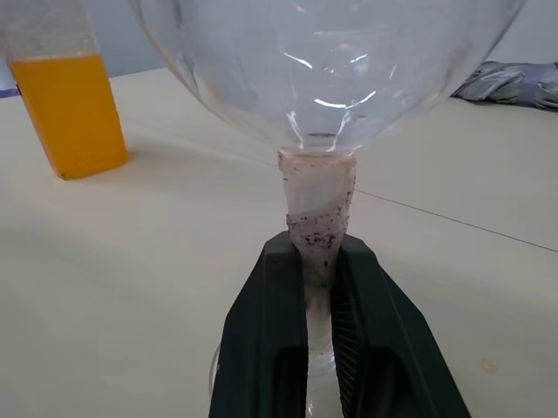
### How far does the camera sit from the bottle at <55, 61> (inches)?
8.9 in

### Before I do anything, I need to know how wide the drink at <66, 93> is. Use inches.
2.2 in

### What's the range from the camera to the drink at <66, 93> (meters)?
0.238 m

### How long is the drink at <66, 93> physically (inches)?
3.4 in

